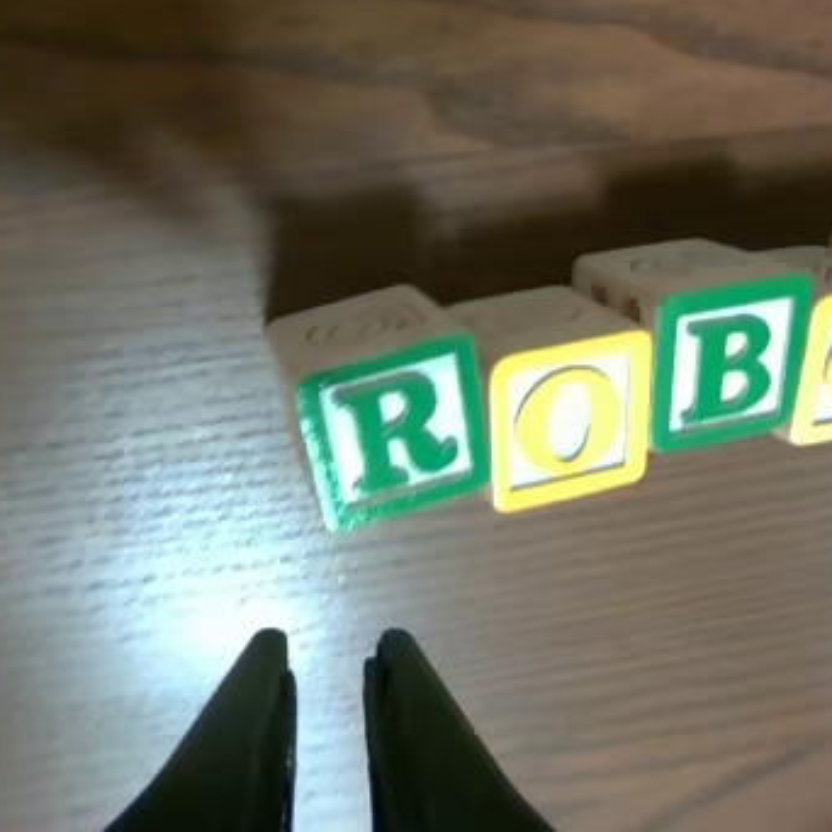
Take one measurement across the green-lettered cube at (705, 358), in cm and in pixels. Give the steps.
True size ≈ 3.9 cm
Edge pixels: (685, 243), (720, 441)
Apparent size = sqrt((720 - 685)^2 + (441 - 243)^2) = 201 px
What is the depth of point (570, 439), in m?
0.14
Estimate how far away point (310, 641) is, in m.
0.18
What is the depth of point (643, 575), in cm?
19.5
